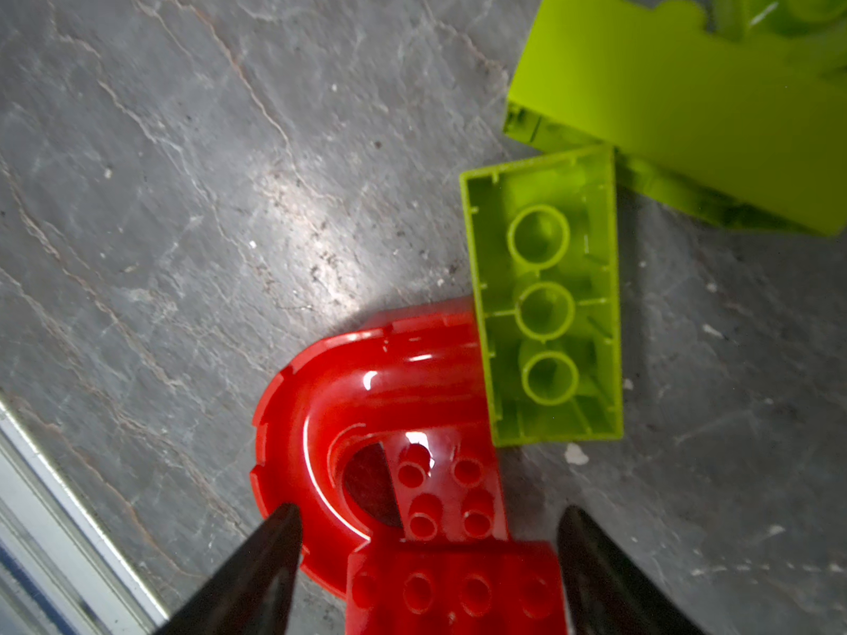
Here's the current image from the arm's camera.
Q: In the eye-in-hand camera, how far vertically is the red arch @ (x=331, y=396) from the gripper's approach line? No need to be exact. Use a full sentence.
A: Seen from the wrist camera, the red arch @ (x=331, y=396) sits off the gripper axis vertically, at 2 cm up.
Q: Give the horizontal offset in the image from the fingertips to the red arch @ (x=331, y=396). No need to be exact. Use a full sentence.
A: The left/right displacement of the red arch @ (x=331, y=396) relative to the tool tip is 3 cm to the left.
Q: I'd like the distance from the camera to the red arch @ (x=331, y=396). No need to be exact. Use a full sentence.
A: Looking through the camera, the red arch @ (x=331, y=396) is about 11 cm away.
